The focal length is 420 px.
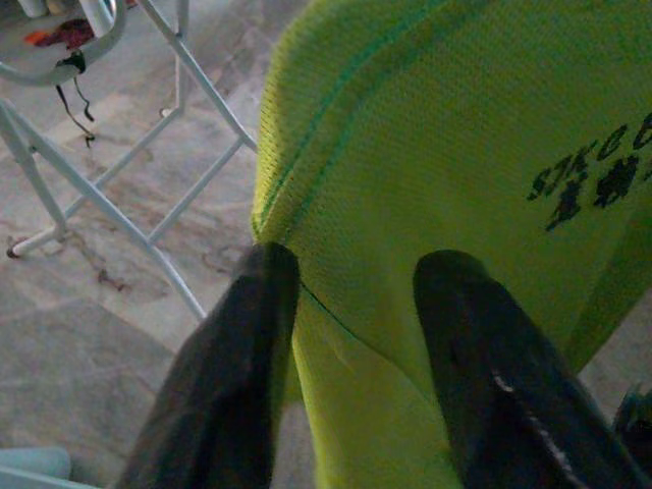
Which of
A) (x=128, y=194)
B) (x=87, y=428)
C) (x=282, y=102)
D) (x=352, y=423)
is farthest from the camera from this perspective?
(x=128, y=194)

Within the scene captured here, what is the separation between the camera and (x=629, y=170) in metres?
0.18

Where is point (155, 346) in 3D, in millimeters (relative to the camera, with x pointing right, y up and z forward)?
(-357, -212, 841)

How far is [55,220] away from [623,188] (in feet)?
3.15

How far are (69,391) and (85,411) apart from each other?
2.26 inches

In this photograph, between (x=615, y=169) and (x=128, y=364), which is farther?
(x=128, y=364)

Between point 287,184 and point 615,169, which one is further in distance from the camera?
point 615,169

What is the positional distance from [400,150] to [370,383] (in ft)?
0.24

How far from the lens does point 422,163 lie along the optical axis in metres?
0.10

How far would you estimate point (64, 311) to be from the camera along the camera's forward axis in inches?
35.52

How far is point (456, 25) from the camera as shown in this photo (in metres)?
0.08

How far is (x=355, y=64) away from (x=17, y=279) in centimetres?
115.5

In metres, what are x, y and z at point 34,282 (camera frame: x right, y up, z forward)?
(-0.687, -0.091, 0.950)

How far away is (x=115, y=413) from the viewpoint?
775 millimetres

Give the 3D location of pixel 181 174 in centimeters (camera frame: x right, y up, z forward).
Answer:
(-39.9, 18.7, 111.1)

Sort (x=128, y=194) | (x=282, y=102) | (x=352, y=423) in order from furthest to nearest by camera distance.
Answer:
(x=128, y=194)
(x=352, y=423)
(x=282, y=102)

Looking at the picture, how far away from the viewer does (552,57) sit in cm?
9.8

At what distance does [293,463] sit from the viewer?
0.70 meters

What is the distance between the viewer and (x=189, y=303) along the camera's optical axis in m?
0.82

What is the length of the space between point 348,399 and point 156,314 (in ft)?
2.77

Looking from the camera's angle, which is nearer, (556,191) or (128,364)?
(556,191)

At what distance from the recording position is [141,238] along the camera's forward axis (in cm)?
79.3
